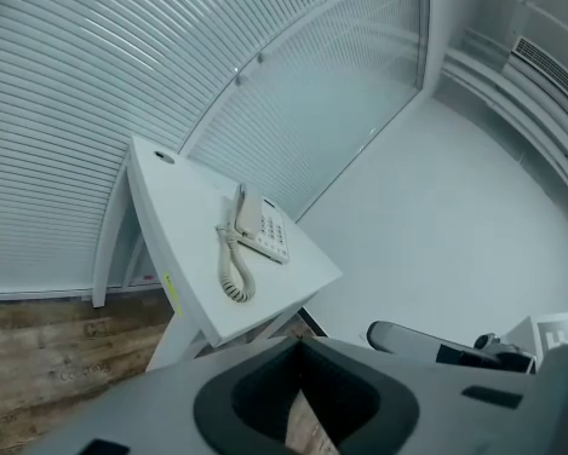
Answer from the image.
**Depth of the surface at (340,142) from the viewer in feet? Roughly is fine.**
4 feet.

**How far does the surface at (439,326) lie from the point of view of this shot in feet? Roughly is fine.**
3 feet.

**Estimate the camera's range to the surface at (143,222). (in feet) Roughly is fine.**
1 foot.

**the depth at the surface at (361,297) in feet? Roughly is fine.**
4 feet.

**Work out how far the surface at (409,105) is from the camera's viewpoint. (in feet) Roughly is fine.**
4 feet.

**Give the depth of the surface at (363,311) relative to the camera. (in feet) Roughly is fine.**
4 feet.

**what's the real distance the surface at (439,326) to the surface at (143,222)
(in feet) Roughly is fine.**
6 feet.

**What's the range from the camera to the surface at (377,248) in feet? Roughly is fine.**
4 feet.

